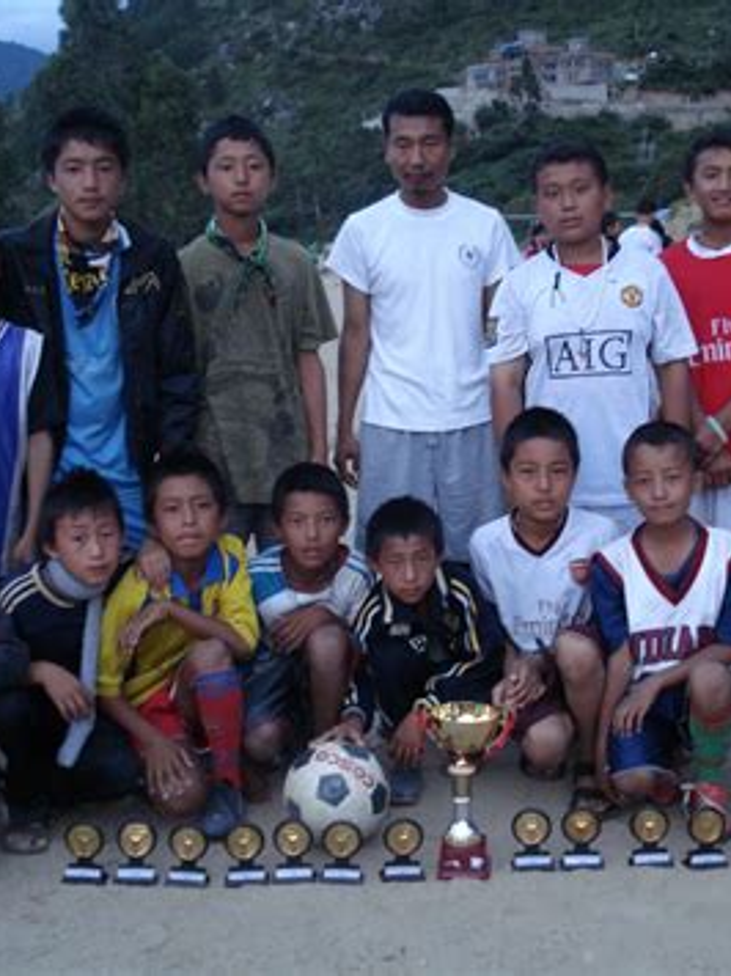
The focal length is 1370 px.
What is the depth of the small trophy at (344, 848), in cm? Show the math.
Endpoints: (341, 821), (341, 883)
Physical size ≈ 15.9 cm
Size in pixels = 883 - 821 = 62 px
Distance from the camera = focal length * physical size / size in pixels = 1370 * 15.9 / 62 = 351.3 cm
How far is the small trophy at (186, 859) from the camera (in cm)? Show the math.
Endpoints: (186, 824), (186, 886)
Physical size ≈ 15.7 cm
Size in pixels = 886 - 824 = 62 px
Distance from the camera = focal length * physical size / size in pixels = 1370 * 15.7 / 62 = 346.9 cm
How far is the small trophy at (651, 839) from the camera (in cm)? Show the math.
Endpoints: (650, 805), (650, 867)
Physical size ≈ 16.0 cm
Size in pixels = 867 - 805 = 62 px
Distance from the camera = focal length * physical size / size in pixels = 1370 * 16.0 / 62 = 353.5 cm
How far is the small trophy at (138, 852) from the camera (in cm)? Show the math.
Endpoints: (135, 820), (135, 885)
Physical size ≈ 16.4 cm
Size in pixels = 885 - 820 = 65 px
Distance from the camera = focal length * physical size / size in pixels = 1370 * 16.4 / 65 = 345.7 cm
